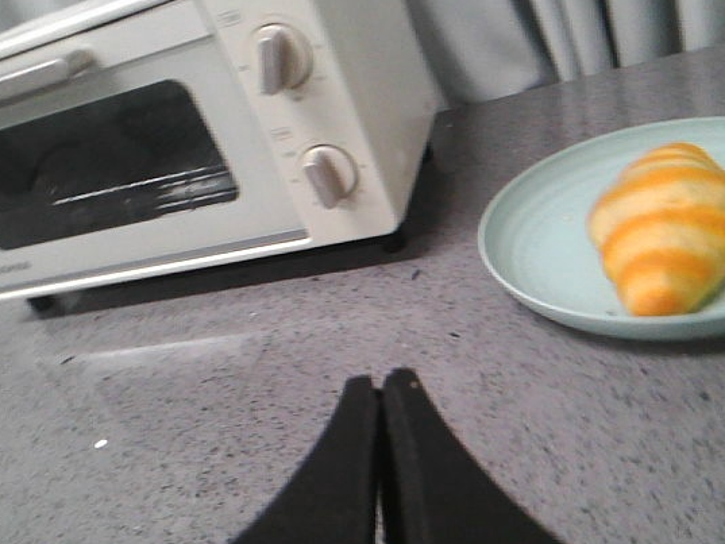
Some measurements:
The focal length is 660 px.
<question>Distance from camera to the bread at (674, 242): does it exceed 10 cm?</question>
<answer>Yes</answer>
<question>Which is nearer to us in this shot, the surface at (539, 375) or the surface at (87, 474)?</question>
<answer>surface at (539, 375)</answer>
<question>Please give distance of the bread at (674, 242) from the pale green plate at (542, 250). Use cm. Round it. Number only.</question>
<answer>10</answer>
